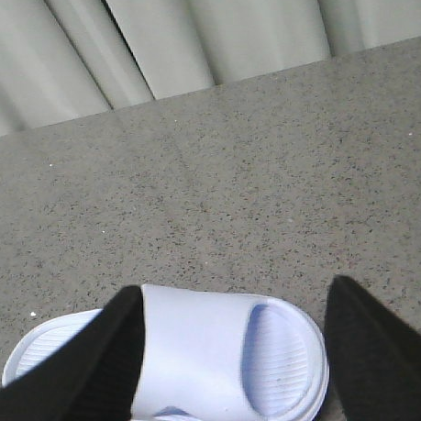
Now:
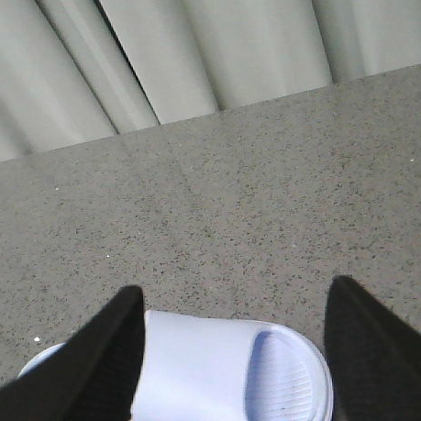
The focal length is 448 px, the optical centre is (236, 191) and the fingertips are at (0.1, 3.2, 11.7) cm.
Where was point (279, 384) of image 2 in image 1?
[275, 356]
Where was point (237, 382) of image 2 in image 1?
[233, 354]
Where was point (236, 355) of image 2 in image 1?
[232, 329]
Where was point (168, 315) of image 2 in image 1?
[164, 289]
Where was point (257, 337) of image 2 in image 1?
[253, 311]
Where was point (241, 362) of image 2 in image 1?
[237, 336]
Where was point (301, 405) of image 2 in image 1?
[296, 376]
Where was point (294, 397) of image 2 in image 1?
[290, 368]
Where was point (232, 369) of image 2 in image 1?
[228, 341]
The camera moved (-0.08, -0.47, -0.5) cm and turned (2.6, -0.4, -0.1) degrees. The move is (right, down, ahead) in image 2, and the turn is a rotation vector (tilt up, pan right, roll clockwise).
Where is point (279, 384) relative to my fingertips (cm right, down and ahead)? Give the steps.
Same point in image 1: (275, 356)
Lens distortion: small
Corrected for the turn = (275, 356) rotated by (-2.6, 0.4, 0.1) degrees = (279, 380)
Disparity in y = 380 - 384 = -4 px, too small to triangulate
Depth by eye ~ 29.3 cm
Right of the camera = (x - centre x) * depth / focal length = (279 - 236) * 29.3 / 448 = 2.8 cm
Down from the camera = (y - centre y) * depth / focal length = (384 - 191) * 29.3 / 448 = 12.6 cm
Offset = (right, down, depth) - fingertips = (2.8, 12.6, 29.3) - (0.1, 3.2, 11.7) = (2.7, 9.4, 17.6) cm
Between the fingers? no
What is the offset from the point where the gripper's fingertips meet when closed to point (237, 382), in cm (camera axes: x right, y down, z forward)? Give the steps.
Same point in image 1: (233, 354)
Lens distortion: small
Corrected for the turn = (233, 354) rotated by (-2.6, 0.4, 0.1) degrees = (236, 377)
Disparity in y = 377 - 382 = -5 px, too small to triangulate
Depth by eye ~ 27.3 cm
Right of the camera ~ 0.0 cm
Down from the camera ~ 11.5 cm
Offset = (right, down, depth) - fingertips = (0.0, 11.5, 27.3) - (0.1, 3.2, 11.7) = (-0.1, 8.3, 15.6) cm
Between the fingers? no
